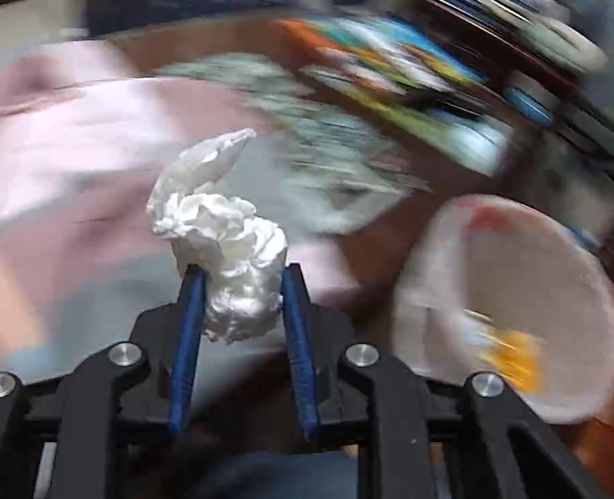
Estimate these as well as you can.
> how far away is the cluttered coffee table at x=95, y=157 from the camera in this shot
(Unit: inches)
14.4 in, roughly.
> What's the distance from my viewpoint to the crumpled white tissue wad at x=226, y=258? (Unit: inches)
The crumpled white tissue wad at x=226, y=258 sits about 4.5 in away.
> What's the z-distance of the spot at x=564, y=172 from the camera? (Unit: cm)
I'd estimate 153.1 cm.
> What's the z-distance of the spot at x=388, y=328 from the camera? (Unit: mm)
I'd say 383 mm.
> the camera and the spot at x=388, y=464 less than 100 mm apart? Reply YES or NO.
YES.
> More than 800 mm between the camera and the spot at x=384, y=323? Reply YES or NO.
NO.
